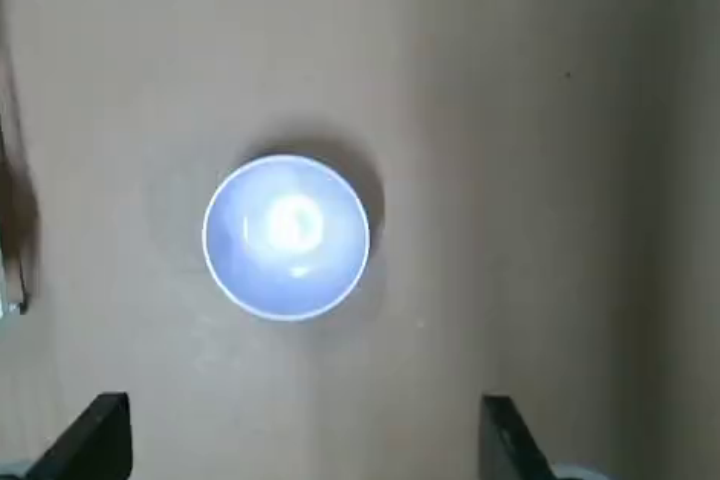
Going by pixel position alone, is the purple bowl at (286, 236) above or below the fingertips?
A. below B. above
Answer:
B. above
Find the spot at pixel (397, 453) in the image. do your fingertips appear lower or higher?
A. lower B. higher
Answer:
B. higher
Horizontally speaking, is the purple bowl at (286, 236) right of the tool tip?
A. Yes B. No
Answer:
B. No
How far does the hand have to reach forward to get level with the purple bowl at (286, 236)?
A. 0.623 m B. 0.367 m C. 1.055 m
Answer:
B. 0.367 m
